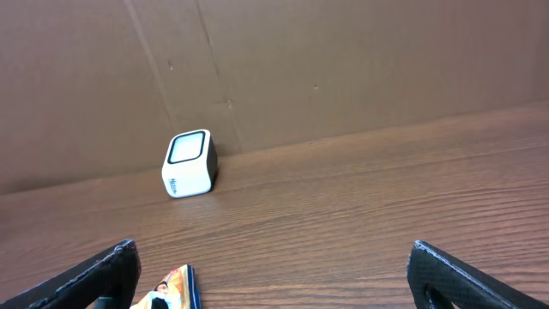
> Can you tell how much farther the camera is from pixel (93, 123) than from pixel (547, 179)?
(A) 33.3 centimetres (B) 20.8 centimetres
A
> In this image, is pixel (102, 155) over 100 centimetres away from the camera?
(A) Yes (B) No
B
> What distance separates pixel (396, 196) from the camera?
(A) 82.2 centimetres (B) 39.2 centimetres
B
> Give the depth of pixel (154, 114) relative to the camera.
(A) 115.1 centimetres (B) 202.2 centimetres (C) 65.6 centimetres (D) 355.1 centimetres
C
